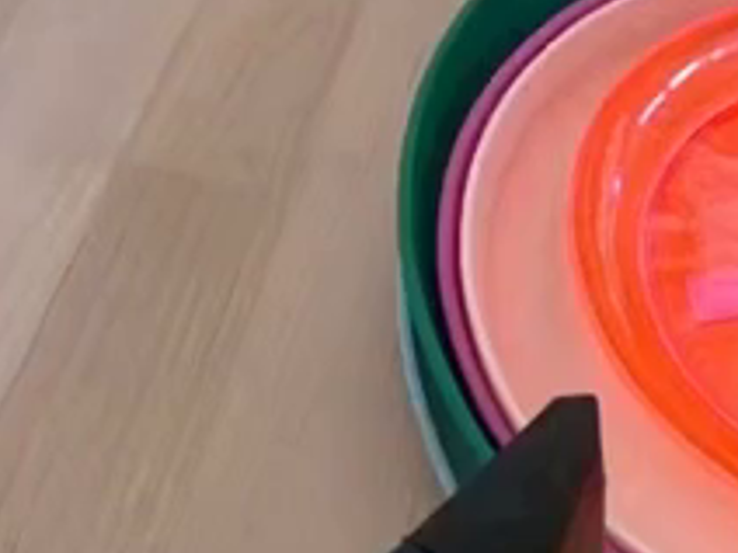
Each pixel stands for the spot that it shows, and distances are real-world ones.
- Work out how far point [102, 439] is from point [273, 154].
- 3.4 inches
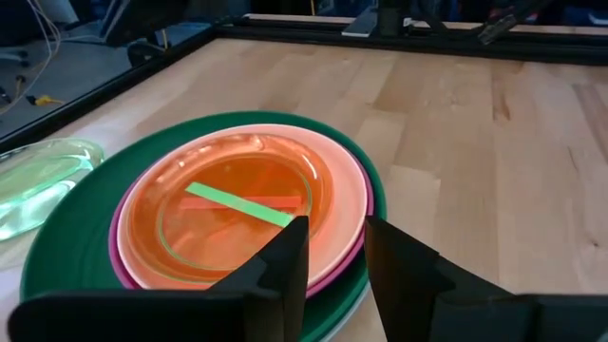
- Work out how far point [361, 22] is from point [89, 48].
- 155.9 inches
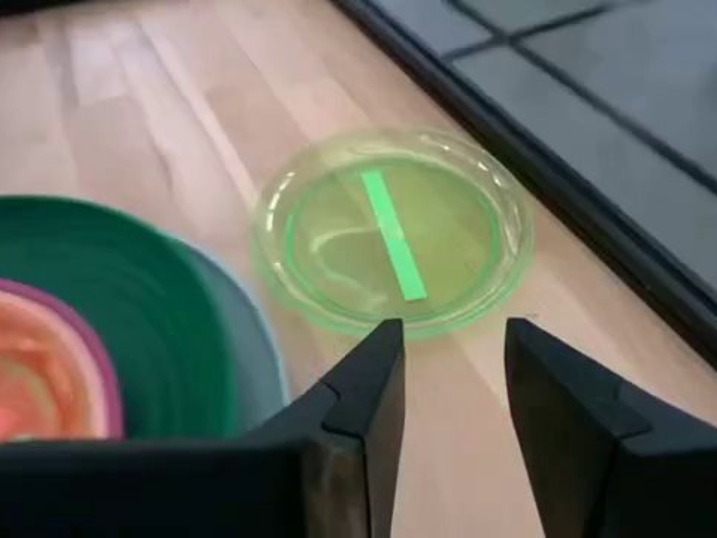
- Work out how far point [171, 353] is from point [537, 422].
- 6.8 inches
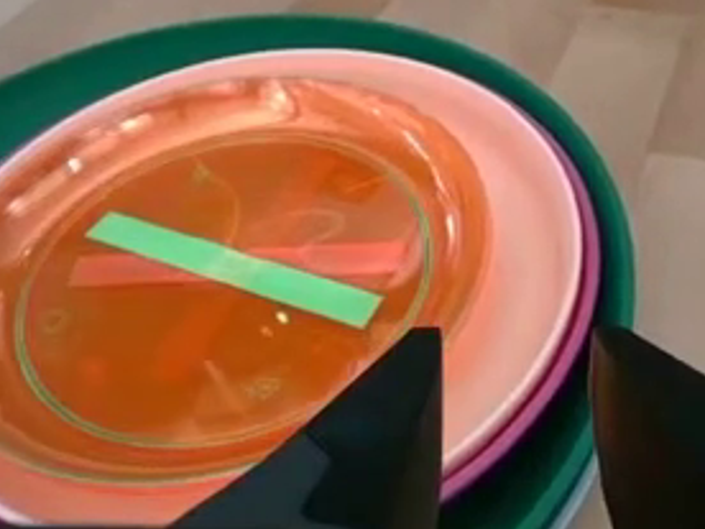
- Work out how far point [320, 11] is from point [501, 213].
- 8.3 inches
